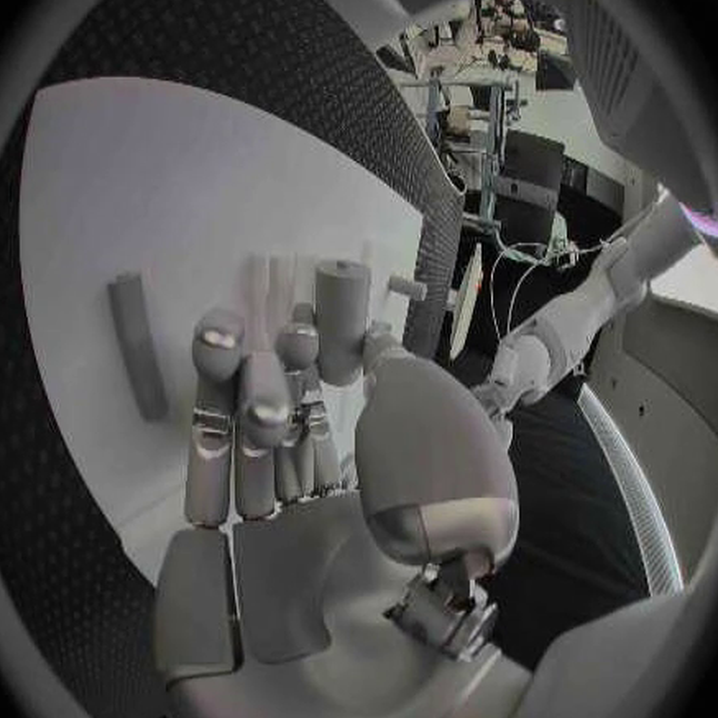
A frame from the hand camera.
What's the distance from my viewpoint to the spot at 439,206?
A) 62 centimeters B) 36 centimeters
B) 36 centimeters
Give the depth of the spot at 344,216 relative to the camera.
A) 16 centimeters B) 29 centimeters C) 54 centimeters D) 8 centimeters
A) 16 centimeters
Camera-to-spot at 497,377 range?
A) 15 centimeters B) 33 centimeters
B) 33 centimeters
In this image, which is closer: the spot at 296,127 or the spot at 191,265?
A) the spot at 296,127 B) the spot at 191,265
B) the spot at 191,265
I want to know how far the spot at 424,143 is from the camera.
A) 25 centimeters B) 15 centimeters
A) 25 centimeters
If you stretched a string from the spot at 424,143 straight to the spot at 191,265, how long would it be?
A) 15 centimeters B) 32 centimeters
B) 32 centimeters
